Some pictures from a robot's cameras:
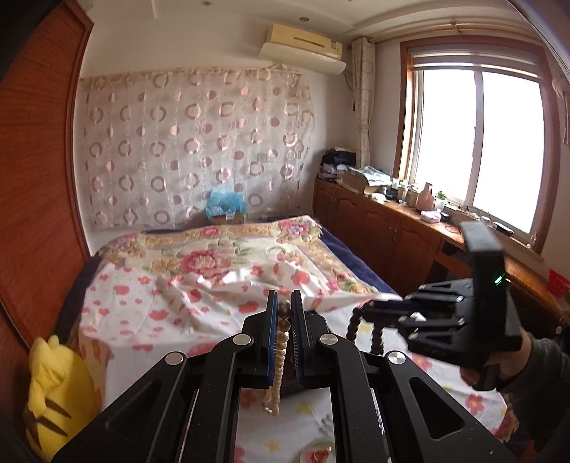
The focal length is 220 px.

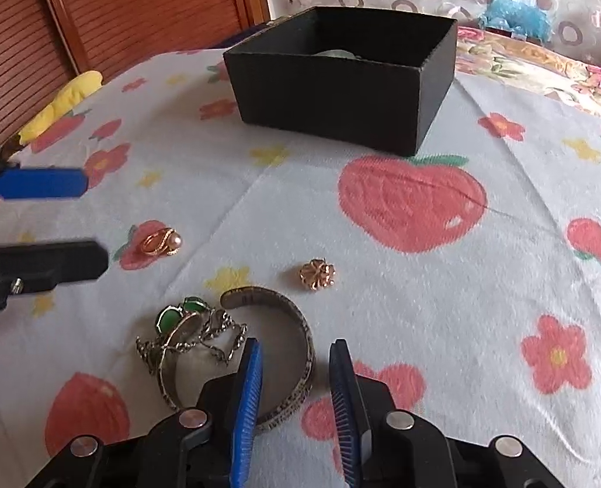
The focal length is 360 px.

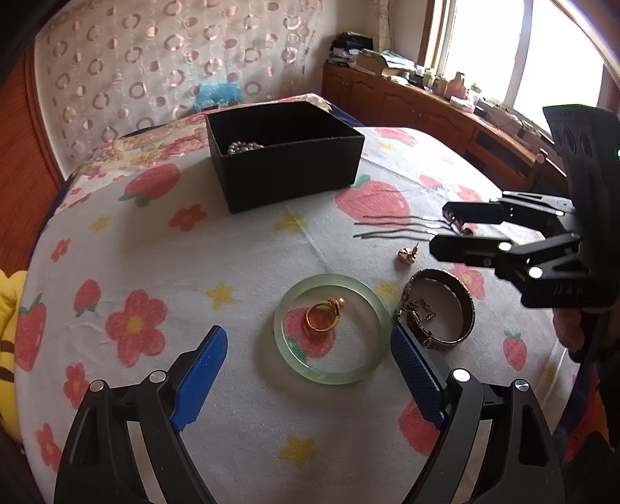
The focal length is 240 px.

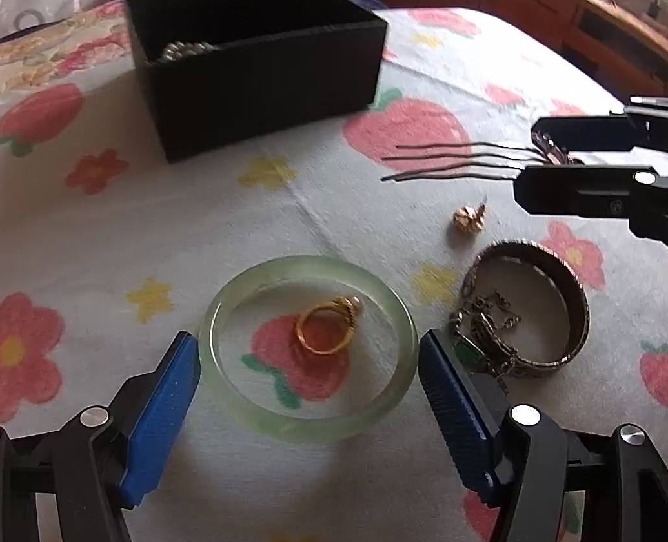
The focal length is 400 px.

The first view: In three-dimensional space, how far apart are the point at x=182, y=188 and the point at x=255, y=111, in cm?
Approximately 96 centimeters
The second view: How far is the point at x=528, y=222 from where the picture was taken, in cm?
Approximately 16 centimeters
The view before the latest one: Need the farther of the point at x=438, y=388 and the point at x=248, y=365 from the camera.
The point at x=248, y=365
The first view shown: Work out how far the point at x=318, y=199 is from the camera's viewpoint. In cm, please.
Approximately 231 centimeters
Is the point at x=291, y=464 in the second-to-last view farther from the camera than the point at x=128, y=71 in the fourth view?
No
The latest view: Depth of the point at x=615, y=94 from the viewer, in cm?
Approximately 91 centimeters
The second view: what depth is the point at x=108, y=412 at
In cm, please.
Approximately 12 centimeters
